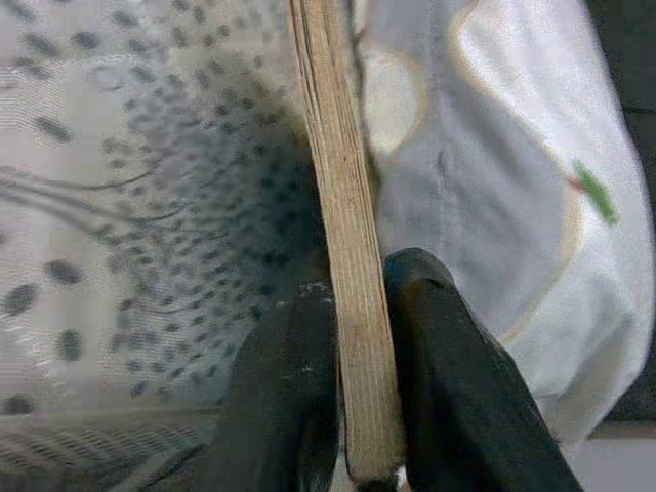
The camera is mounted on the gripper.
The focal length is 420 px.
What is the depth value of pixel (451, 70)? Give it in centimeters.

Approximately 27 centimeters.

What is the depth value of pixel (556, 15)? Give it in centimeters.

Approximately 26 centimeters.

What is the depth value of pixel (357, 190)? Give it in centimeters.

Approximately 8 centimeters.

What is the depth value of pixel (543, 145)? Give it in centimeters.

Approximately 23 centimeters.

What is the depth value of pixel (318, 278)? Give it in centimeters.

Approximately 8 centimeters.

